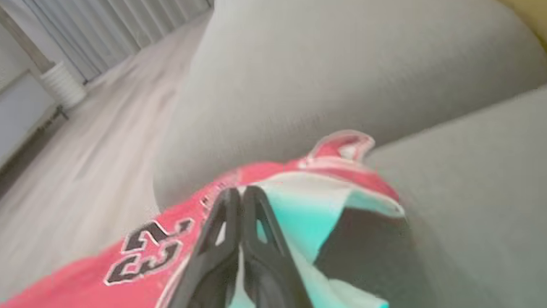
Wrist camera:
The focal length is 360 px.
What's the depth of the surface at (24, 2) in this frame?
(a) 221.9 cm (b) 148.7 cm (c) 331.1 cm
(c) 331.1 cm
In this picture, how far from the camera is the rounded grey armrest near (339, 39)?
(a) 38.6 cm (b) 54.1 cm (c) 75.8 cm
(b) 54.1 cm
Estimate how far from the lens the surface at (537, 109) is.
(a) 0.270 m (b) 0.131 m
(a) 0.270 m
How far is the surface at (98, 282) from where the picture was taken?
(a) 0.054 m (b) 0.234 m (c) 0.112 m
(b) 0.234 m
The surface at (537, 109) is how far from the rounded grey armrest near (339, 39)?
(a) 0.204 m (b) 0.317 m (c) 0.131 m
(b) 0.317 m
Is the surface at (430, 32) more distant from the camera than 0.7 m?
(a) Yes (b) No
(b) No
